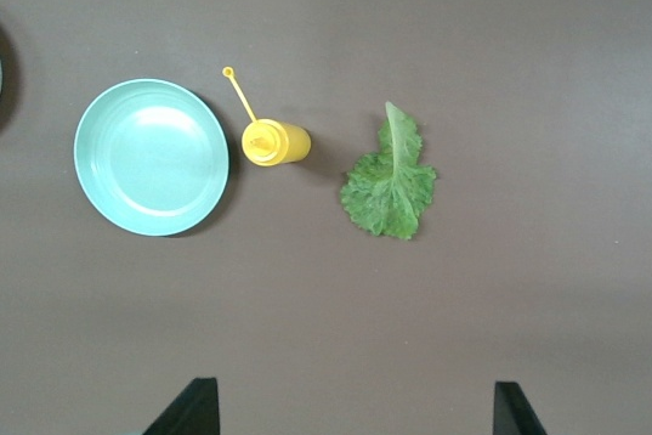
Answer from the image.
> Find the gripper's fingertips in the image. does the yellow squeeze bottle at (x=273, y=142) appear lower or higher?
higher
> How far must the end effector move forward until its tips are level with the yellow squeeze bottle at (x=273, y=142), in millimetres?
317 millimetres
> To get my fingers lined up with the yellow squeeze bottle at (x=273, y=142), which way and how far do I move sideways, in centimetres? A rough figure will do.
left by 10 centimetres
